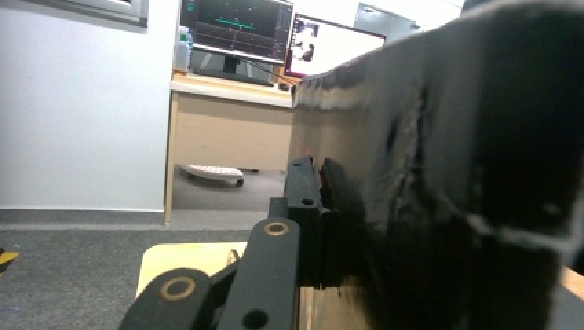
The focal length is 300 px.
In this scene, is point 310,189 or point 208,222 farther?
point 208,222

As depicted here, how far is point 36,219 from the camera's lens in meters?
1.315

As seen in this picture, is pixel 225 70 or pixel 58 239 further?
pixel 225 70

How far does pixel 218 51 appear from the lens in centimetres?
166.6

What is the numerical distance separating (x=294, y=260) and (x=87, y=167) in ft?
5.071

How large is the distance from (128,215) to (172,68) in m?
0.732

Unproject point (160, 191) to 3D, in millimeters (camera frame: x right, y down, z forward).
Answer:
(-644, 130, 1455)

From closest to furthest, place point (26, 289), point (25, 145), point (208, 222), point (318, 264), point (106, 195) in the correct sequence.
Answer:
point (318, 264) → point (26, 289) → point (25, 145) → point (106, 195) → point (208, 222)

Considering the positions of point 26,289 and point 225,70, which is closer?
point 26,289

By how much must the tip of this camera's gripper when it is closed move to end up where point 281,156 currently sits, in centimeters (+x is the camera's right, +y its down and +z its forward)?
(-6.7, -5.6, 149.7)

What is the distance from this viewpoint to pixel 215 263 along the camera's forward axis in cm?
41.5

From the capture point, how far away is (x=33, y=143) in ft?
4.006

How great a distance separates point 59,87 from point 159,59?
0.395 m

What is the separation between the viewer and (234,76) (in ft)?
5.421

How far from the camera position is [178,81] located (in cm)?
129.5

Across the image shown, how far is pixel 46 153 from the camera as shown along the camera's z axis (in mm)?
1247

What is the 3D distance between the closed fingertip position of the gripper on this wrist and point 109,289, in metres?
1.253

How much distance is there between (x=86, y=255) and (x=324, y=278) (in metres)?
1.446

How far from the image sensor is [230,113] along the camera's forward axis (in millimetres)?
1439

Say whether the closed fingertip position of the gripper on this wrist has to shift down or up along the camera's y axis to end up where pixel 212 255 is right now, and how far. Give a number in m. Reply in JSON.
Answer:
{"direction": "down", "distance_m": 0.122}

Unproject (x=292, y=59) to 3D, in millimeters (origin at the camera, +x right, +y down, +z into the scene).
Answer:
(1, -625, 1768)

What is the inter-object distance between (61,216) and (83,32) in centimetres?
81.1

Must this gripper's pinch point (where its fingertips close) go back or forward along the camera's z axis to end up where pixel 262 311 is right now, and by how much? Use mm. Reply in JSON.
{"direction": "back", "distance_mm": 62}

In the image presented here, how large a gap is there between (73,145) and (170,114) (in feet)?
1.365

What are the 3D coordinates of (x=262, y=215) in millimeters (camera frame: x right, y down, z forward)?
(-178, 297, 1773)

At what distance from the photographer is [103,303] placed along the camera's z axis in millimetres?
1013

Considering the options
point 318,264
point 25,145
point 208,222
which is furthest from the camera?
point 208,222
